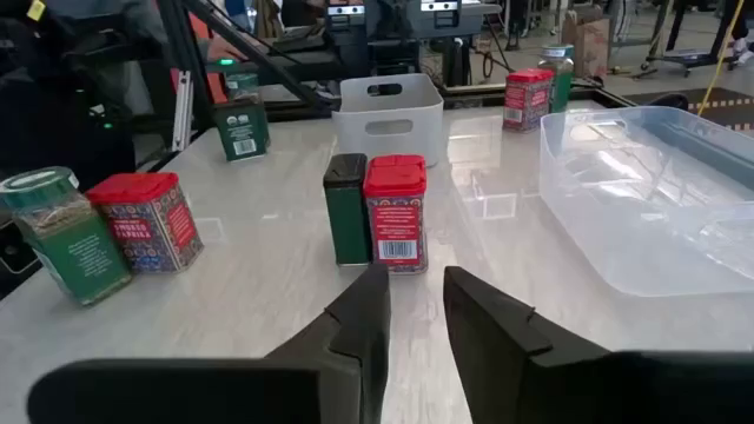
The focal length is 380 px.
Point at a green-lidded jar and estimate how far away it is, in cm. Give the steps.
Pixel: (55, 217)
Endpoints: (27, 172), (106, 295)
Size in pixels = √((106 − 27)² + (295 − 172)²) = 146 px
True size ≈ 11.0 cm
Depth = focal length × true size / size in pixels = 380 × 11.0 / 146 = 28.6 cm
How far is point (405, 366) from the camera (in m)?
0.243
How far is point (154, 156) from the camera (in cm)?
69.2
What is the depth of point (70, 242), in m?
0.282
